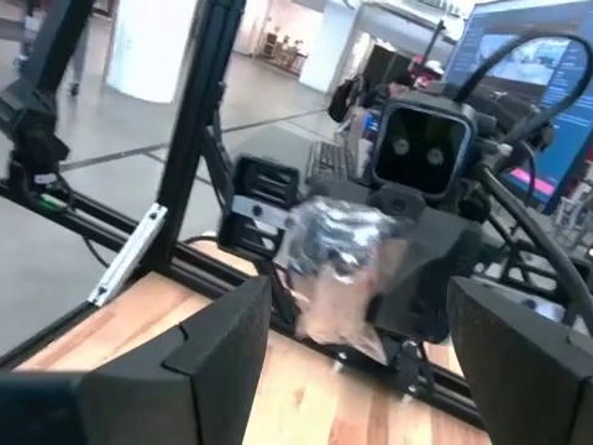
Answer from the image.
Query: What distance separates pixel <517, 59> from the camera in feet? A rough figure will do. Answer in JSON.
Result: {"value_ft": 3}
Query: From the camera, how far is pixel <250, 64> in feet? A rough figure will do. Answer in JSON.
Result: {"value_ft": 18}
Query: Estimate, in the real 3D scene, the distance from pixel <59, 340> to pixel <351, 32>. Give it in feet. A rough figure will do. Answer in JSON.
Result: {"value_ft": 18}
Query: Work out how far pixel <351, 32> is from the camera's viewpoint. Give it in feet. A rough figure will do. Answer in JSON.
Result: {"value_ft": 17}
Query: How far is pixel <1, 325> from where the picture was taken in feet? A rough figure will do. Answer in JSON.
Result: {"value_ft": 5}
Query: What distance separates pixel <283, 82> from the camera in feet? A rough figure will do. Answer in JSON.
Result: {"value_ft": 18}
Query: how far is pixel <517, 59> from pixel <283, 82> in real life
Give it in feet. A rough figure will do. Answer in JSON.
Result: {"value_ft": 16}
